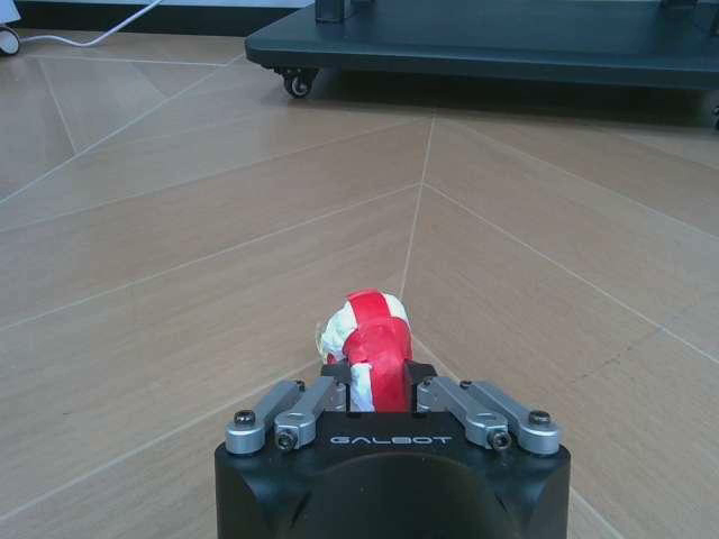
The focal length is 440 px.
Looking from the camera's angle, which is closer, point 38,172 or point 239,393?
point 239,393

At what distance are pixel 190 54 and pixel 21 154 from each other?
470 millimetres

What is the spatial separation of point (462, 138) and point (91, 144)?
0.445 meters

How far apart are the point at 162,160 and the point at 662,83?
561mm

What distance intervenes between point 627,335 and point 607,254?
8.9 cm

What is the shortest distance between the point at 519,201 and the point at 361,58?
0.915ft

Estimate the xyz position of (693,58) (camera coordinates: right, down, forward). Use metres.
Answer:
(0.371, -0.236, 0.475)

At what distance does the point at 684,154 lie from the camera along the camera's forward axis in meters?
0.483

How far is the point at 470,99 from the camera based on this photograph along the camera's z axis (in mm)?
631

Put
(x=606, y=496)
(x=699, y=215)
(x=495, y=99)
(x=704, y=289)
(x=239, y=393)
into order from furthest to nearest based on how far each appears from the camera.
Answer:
(x=495, y=99) > (x=699, y=215) > (x=704, y=289) > (x=239, y=393) > (x=606, y=496)

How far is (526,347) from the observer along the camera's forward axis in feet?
0.893

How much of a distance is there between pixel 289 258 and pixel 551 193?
26.0 centimetres

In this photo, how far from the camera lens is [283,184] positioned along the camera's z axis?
0.440 meters

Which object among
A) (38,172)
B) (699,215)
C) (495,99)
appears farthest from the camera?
(495,99)

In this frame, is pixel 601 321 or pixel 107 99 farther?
pixel 107 99

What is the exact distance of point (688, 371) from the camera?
0.842ft

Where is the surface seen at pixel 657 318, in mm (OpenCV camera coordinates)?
(202, 29, 290)

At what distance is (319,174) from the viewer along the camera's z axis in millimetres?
457

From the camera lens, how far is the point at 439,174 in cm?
45.3

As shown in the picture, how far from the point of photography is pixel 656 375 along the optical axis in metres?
0.254

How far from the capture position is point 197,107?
0.624m

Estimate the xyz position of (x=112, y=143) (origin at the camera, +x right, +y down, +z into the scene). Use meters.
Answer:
(-0.290, -0.159, 0.527)

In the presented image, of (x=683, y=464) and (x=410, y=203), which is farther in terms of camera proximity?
(x=410, y=203)
